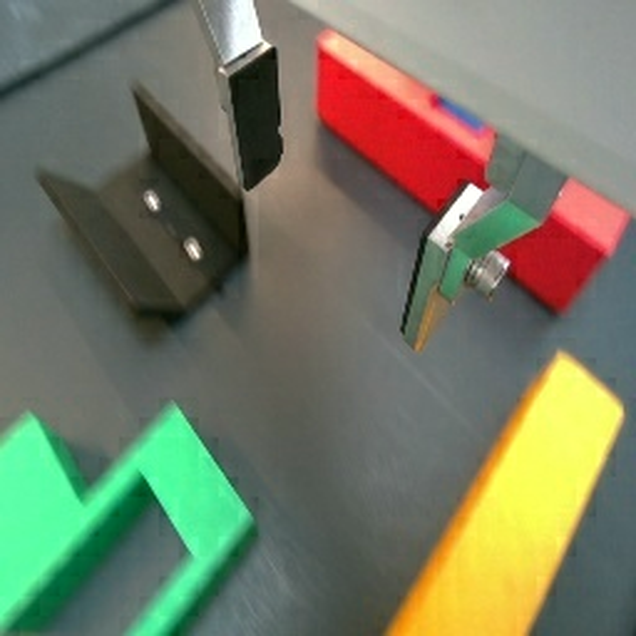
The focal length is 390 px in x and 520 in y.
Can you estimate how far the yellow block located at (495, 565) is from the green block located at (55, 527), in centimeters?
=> 20.1
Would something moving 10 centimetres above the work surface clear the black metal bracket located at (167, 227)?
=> yes
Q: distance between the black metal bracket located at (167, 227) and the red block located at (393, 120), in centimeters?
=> 17.8
